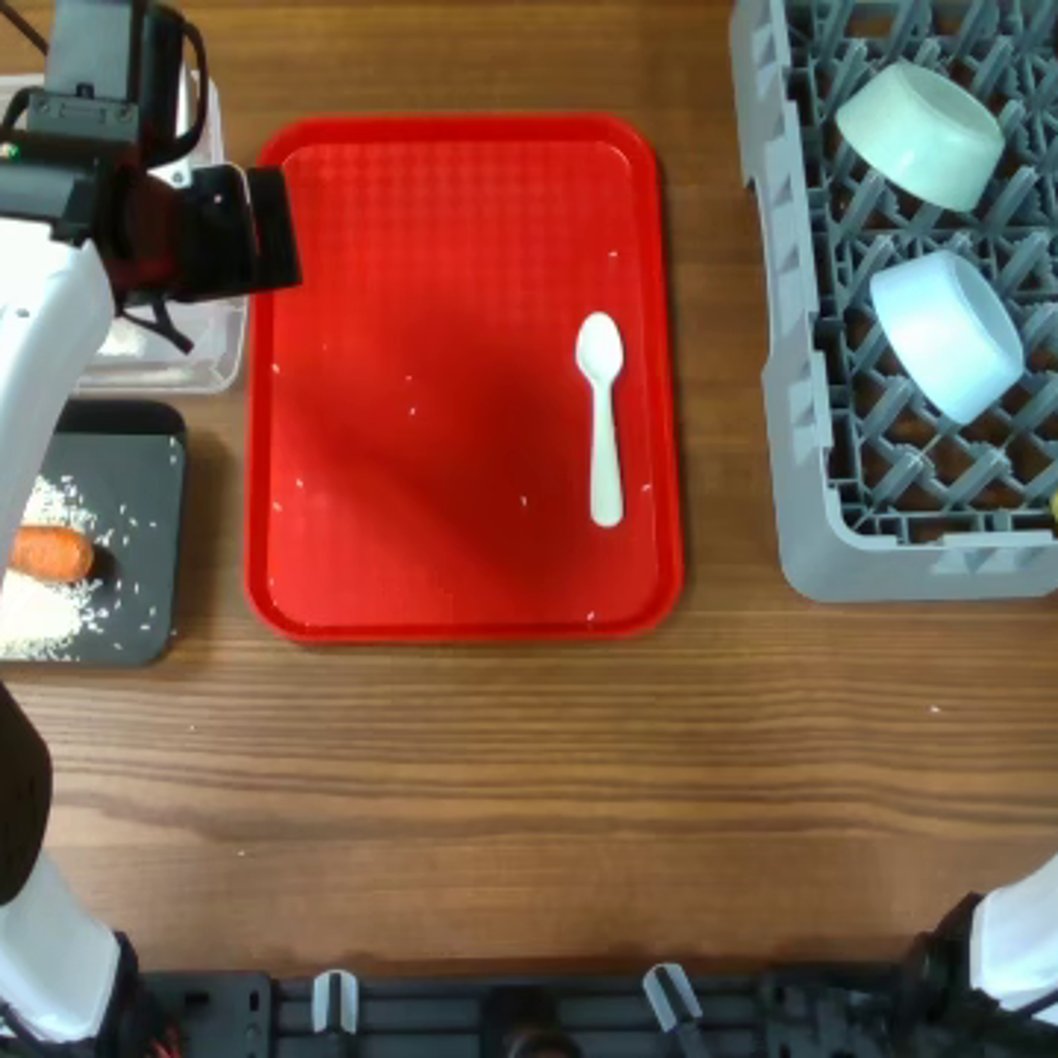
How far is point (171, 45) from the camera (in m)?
0.618
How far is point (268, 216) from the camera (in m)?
0.735
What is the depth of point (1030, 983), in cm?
64.5
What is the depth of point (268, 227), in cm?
73.6
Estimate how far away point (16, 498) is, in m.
0.501
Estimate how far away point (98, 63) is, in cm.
58.8
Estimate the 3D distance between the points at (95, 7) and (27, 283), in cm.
15.5
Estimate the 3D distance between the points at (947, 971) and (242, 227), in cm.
54.0
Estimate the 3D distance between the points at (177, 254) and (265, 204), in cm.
8.4
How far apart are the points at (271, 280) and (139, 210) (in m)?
0.182
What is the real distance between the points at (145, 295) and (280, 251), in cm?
7.7
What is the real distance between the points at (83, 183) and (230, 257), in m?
0.188
